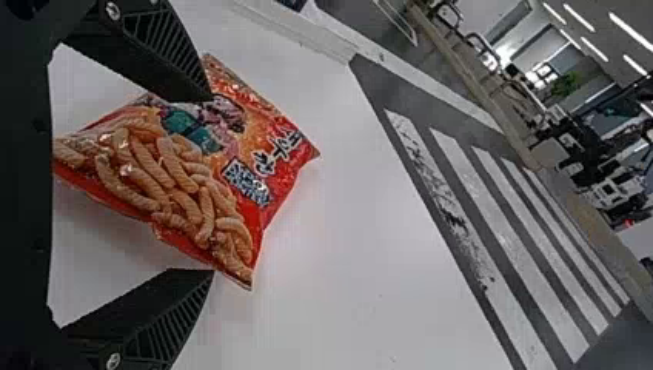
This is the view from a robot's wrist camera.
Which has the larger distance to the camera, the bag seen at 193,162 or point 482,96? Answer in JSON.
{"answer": "point 482,96"}
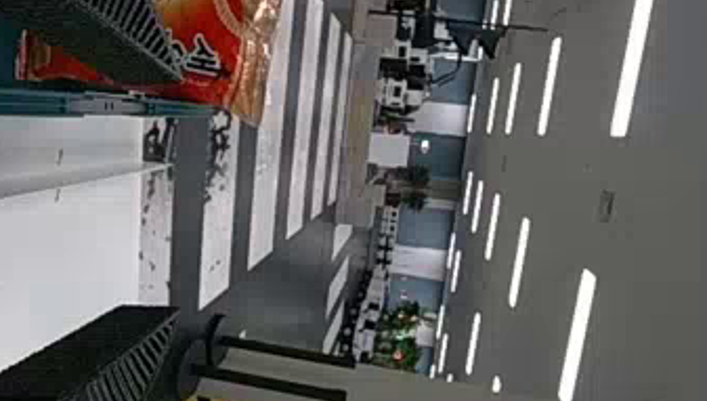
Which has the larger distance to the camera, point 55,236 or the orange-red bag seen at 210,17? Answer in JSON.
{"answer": "point 55,236"}
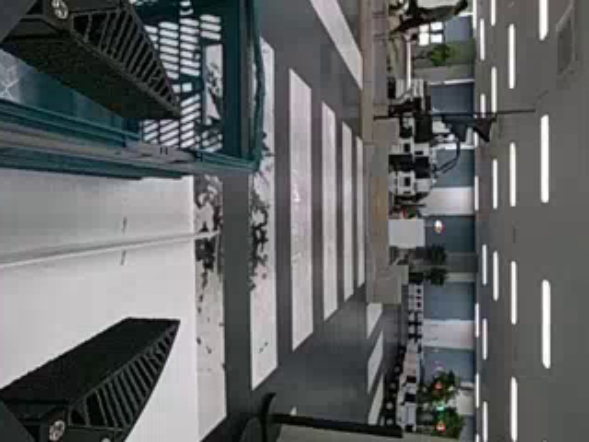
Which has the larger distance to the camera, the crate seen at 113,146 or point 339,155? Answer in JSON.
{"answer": "point 339,155"}
